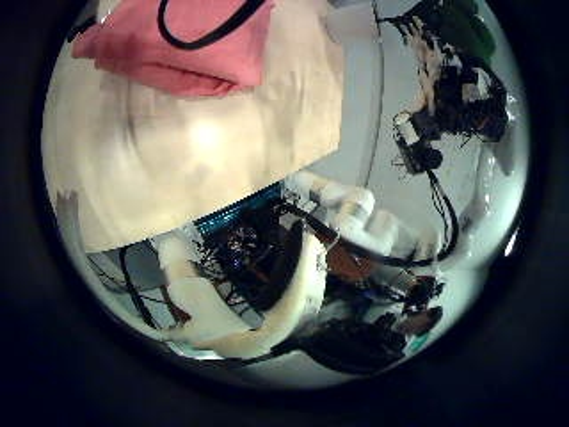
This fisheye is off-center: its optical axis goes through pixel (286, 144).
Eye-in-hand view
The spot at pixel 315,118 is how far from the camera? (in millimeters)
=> About 512mm from the camera.
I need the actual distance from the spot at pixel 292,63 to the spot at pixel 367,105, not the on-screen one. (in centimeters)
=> ~86.5cm
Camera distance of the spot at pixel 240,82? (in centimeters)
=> About 20.5cm from the camera.
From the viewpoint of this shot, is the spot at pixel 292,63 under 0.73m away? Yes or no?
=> Yes
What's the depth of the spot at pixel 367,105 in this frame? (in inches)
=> Depth: 37.6in.
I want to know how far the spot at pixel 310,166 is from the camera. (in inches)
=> Depth: 59.1in.
